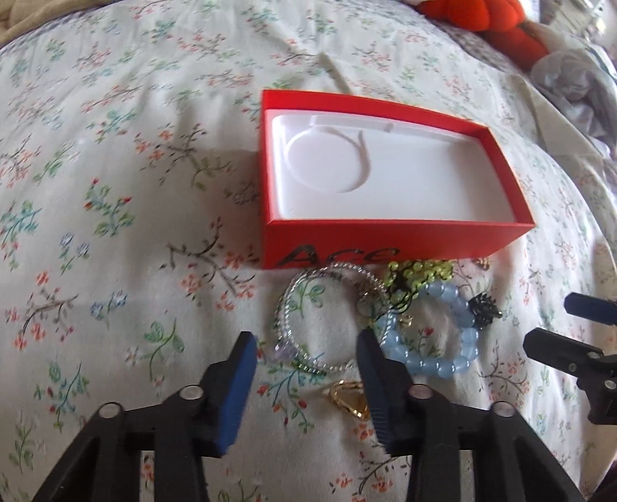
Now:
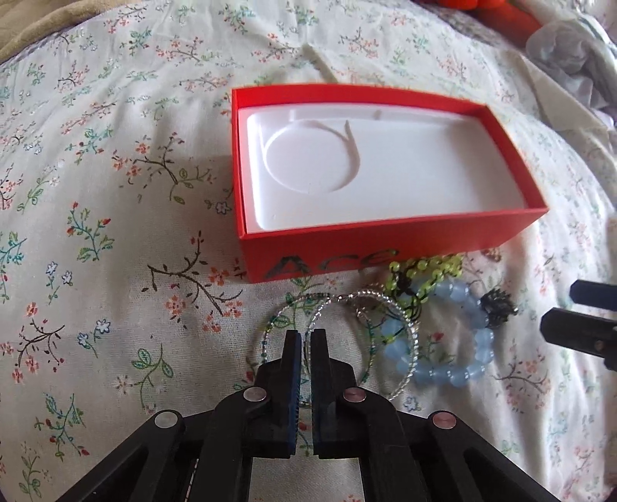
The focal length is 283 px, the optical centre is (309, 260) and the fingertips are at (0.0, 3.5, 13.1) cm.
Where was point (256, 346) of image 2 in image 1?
[265, 326]
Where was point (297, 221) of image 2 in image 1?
[313, 214]
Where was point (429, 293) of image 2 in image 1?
[420, 290]
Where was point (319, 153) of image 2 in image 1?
[334, 156]
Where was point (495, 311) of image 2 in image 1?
[481, 313]
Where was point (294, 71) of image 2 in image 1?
[311, 78]
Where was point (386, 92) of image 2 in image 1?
[398, 108]
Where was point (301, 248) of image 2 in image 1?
[316, 238]
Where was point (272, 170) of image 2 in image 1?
[293, 167]
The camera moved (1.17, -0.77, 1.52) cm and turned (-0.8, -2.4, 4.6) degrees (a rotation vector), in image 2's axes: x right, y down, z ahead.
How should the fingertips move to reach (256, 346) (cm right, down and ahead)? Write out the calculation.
Same point in image 1: (265, 326)
Lens distortion: small
With the camera's turn undone = (265, 326) rotated by (0.8, 2.4, -4.6) degrees = (282, 324)
Parallax in x = 282 − 256 = 26 px
Pixels from centre = 282 − 309 = -27 px
Depth = (focal length × move right − pixels from centre × move ahead) ÷ parallax = (283 × 1.17 − (-27) × 1.52) ÷ 26 = (331.11 − (-41.04)) ÷ 26 = 372.15 ÷ 26 = 14.3 cm
Right of the camera ≈ -2.8 cm
Down from the camera ≈ 4.6 cm
Offset = (right, down, depth) − fingertips = (-2.8, 4.6, 14.3) − (0.0, 3.5, 13.1) = (-2.8, 1.1, 1.2) cm
Would closing now pinch that exact spot? maybe
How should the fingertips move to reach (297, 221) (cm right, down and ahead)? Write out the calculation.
Same point in image 1: (313, 214)
Lens distortion: small
With the camera's turn undone = (313, 214) rotated by (0.8, 2.4, -4.6) degrees = (321, 209)
Parallax in x = 321 − 297 = 24 px
Pixels from centre = 321 − 309 = 12 px
Depth = (focal length × move right − pixels from centre × move ahead) ÷ parallax = (283 × 1.17 − 12 × 1.52) ÷ 24 = (331.11 − 18.24) ÷ 24 = 312.87 ÷ 24 = 13.0 cm
Right of the camera = (x − centre x) × depth ÷ focal length = (297 − 309) × 13.0 ÷ 283 = -0.6 cm
Down from the camera = (y − centre y) × depth ÷ focal length = (221 − 260) × 13.0 ÷ 283 = -1.8 cm
Offset = (right, down, depth) − fingertips = (-0.6, -1.8, 13.0) − (0.0, 3.5, 13.1) = (-0.6, -5.3, -0.1) cm
Would closing now pinch that exact spot? no
